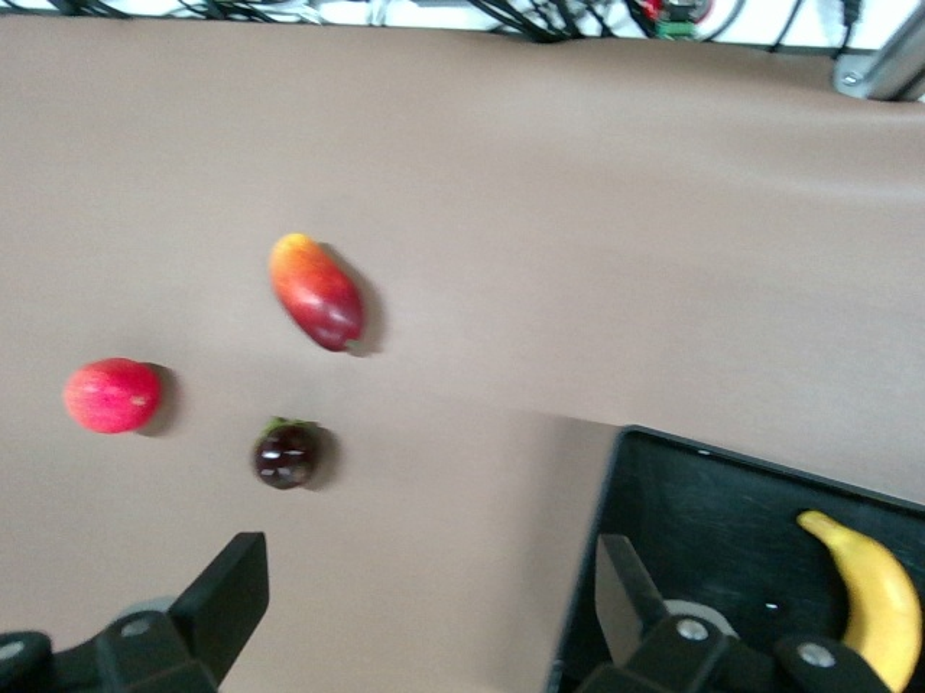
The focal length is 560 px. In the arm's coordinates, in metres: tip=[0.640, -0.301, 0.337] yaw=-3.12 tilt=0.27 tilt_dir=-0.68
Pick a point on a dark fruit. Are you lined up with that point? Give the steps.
Dark fruit: pixel (286, 452)
Spot straight below the gripper: (536, 453)
Gap right in the picture: about -0.217 m
Gap up in the picture: about 0.006 m
Picture right, in the arm's axes = (cos(yaw), sin(yaw)) = (cos(-3.12), sin(-3.12)) = (-1.000, -0.022)
Picture up, in the arm's axes = (-sin(yaw), cos(yaw)) = (0.022, -1.000)
Move = gap right * picture right + gap up * picture up = -0.217 * (-1.000, -0.022) + 0.006 * (0.022, -1.000) = (0.217, -0.001) m
Target = tip + move = (0.640, -0.301) + (0.217, -0.001) = (0.857, -0.302) m
Distance to move = sqrt(0.217^2 + (-0.001)^2) = 0.217 m
Lined up (within 0.02 m)? 0.217 >= 0.02, so no
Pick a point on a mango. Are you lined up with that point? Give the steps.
Mango: pixel (315, 289)
Spot straight below the gripper: (536, 453)
Gap right in the picture: about -0.183 m
Gap up in the picture: about 0.148 m
Picture right, in the arm's axes = (cos(yaw), sin(yaw)) = (cos(-3.12), sin(-3.12)) = (-1.000, -0.022)
Picture up, in the arm's axes = (-sin(yaw), cos(yaw)) = (0.022, -1.000)
Move = gap right * picture right + gap up * picture up = -0.183 * (-1.000, -0.022) + 0.148 * (0.022, -1.000) = (0.186, -0.144) m
Target = tip + move = (0.640, -0.301) + (0.186, -0.144) = (0.826, -0.445) m
Distance to move = sqrt(0.186^2 + (-0.144)^2) = 0.235 m
Lined up (within 0.02 m)? 0.235 >= 0.02, so no
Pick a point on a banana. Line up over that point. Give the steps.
Banana: pixel (875, 592)
Spot straight below the gripper: (536, 453)
Gap right in the picture: about 0.247 m
Gap up in the picture: about -0.099 m
Picture right, in the arm's axes = (cos(yaw), sin(yaw)) = (cos(-3.12), sin(-3.12)) = (-1.000, -0.022)
Picture up, in the arm's axes = (-sin(yaw), cos(yaw)) = (0.022, -1.000)
Move = gap right * picture right + gap up * picture up = 0.247 * (-1.000, -0.022) + (-0.099) * (0.022, -1.000) = (-0.249, 0.094) m
Target = tip + move = (0.640, -0.301) + (-0.249, 0.094) = (0.391, -0.207) m
Distance to move = sqrt((-0.249)^2 + 0.094^2) = 0.266 m
Lined up already (within 0.02 m)? 0.266 >= 0.02, so no
